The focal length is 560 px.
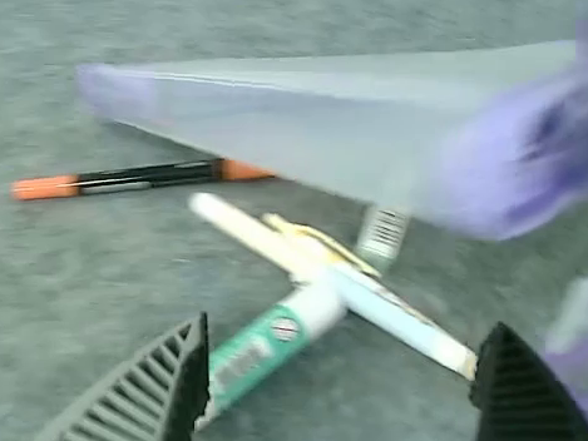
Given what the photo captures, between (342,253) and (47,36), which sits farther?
(47,36)

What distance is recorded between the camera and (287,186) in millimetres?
296

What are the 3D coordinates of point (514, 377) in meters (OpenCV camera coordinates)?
(0.040, 0.029, 0.106)

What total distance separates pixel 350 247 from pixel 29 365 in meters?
0.153

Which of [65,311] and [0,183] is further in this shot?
[0,183]

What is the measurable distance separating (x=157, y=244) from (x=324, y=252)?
0.078 m

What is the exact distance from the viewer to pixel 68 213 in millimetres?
264

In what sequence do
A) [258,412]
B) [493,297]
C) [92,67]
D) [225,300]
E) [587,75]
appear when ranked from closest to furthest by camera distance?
[587,75] → [258,412] → [225,300] → [493,297] → [92,67]

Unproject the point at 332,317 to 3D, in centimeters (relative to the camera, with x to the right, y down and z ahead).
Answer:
(1.7, 4.2, 24.4)

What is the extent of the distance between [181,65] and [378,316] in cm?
18.9

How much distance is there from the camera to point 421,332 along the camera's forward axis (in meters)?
0.247

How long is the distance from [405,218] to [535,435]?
207mm

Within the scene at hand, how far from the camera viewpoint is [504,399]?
0.329 ft

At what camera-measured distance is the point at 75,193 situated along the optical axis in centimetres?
26.7

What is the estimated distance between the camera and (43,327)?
0.230 metres

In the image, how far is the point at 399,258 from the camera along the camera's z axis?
27.9 centimetres

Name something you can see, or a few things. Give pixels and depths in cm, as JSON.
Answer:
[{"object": "orange-capped black pen", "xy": [124, 177], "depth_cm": 27.4}, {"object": "green-and-white tube", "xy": [260, 353], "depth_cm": 22.1}]

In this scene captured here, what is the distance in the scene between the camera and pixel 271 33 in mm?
365
